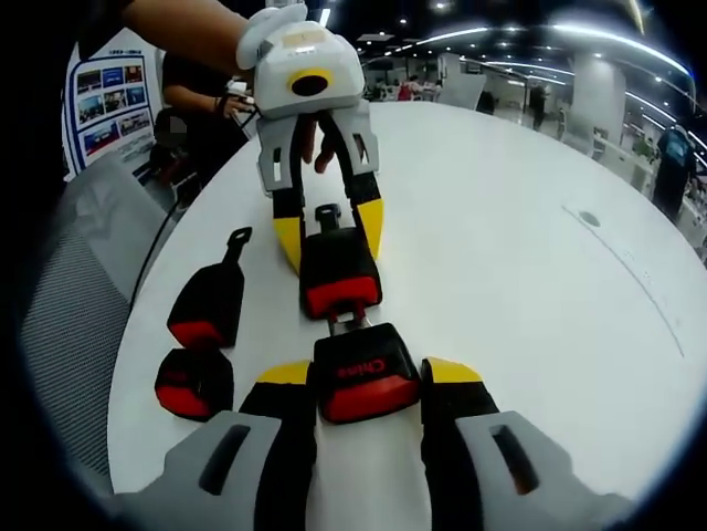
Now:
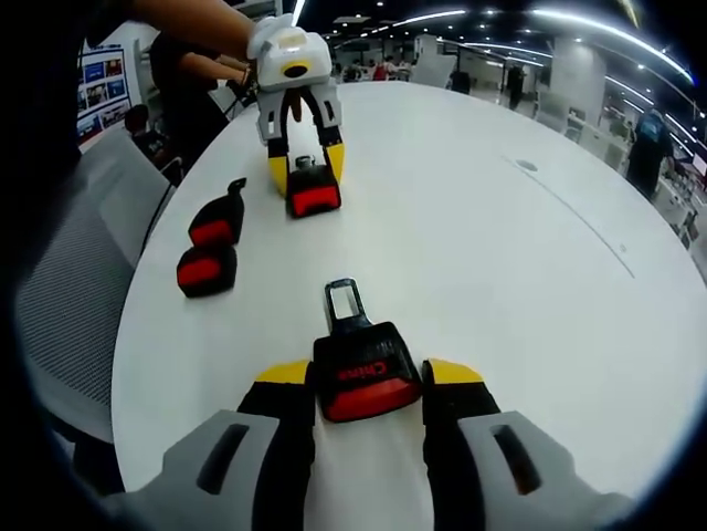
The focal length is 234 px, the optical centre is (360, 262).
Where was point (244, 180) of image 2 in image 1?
[249, 231]
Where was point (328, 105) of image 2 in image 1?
[359, 140]
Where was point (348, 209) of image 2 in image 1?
[388, 302]
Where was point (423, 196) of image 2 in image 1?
[487, 277]
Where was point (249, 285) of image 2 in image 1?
hidden
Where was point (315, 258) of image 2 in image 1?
hidden
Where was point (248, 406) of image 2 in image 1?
on the gripper
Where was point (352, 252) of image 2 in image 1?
hidden
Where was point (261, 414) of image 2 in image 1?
on the gripper
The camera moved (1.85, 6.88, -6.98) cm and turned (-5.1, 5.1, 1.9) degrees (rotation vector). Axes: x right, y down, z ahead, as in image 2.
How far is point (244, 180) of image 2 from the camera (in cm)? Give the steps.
In image 1: (249, 231)
Lens distortion: too large to triangulate
Depth by eye ≈ 30.7 cm
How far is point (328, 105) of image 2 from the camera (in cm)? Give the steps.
In image 1: (359, 140)
Lens distortion: too large to triangulate
Depth by eye ≈ 22.2 cm
